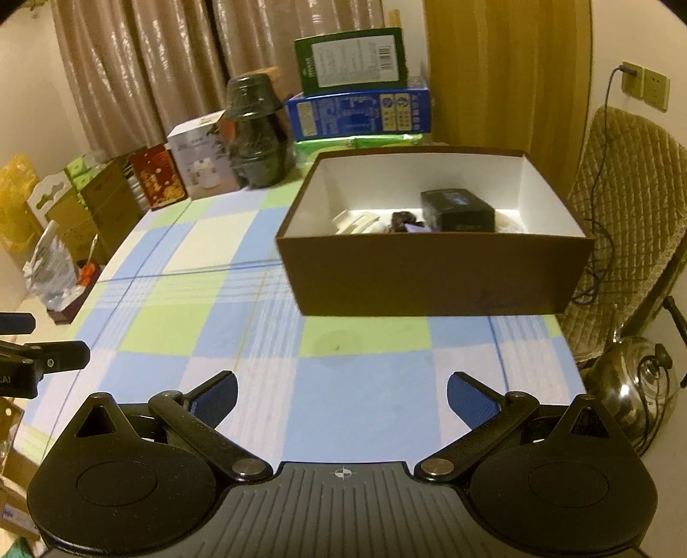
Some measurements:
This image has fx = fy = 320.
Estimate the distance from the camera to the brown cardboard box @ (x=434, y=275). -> About 320 millimeters.
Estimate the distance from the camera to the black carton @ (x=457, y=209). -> About 389 millimeters.
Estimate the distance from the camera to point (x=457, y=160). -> About 450 millimeters.
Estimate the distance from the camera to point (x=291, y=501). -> About 47 millimeters.
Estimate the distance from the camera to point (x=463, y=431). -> About 264 millimeters.
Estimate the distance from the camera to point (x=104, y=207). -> About 1075 millimeters.
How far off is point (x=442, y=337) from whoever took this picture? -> About 343 millimeters.
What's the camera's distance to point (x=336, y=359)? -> About 344 millimeters.
